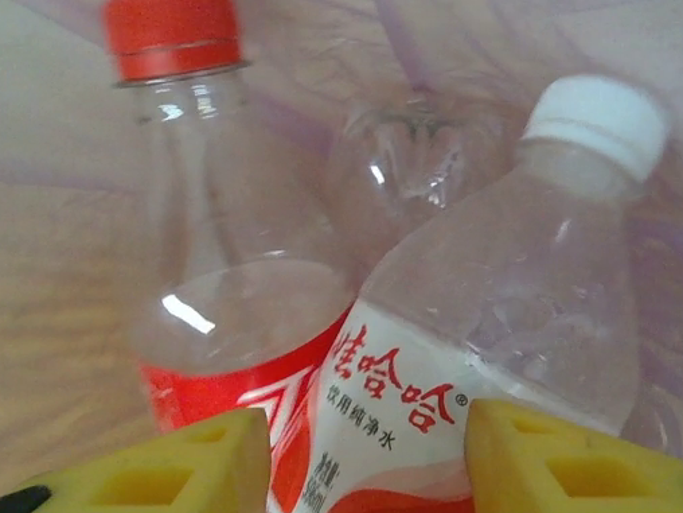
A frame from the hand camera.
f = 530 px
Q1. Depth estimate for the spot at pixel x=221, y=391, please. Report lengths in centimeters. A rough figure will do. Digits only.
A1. 13

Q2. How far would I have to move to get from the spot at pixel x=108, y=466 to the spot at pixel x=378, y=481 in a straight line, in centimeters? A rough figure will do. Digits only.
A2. 5

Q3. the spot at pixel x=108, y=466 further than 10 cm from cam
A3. no

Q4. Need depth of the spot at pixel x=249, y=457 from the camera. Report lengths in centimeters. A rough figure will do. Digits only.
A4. 8

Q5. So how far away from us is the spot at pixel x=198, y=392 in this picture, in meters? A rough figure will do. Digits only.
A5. 0.13

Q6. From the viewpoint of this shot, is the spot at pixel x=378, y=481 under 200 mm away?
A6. yes

